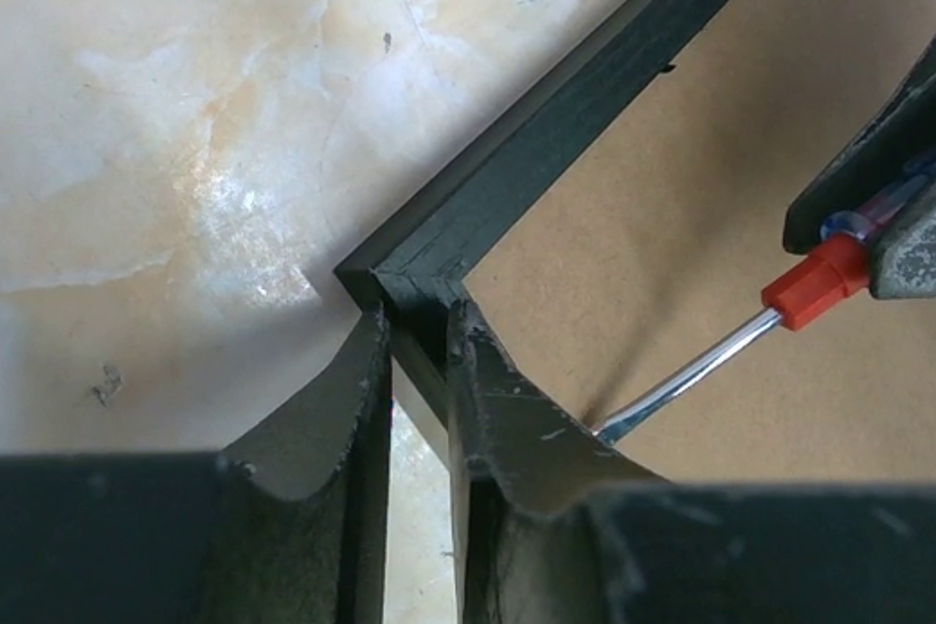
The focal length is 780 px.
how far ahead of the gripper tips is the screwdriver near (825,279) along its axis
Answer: 19 mm
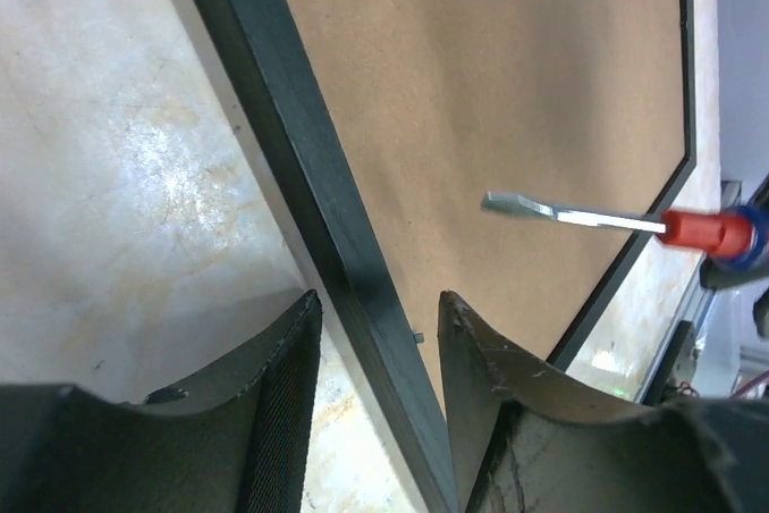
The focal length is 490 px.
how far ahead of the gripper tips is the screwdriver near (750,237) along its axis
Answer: 12 mm
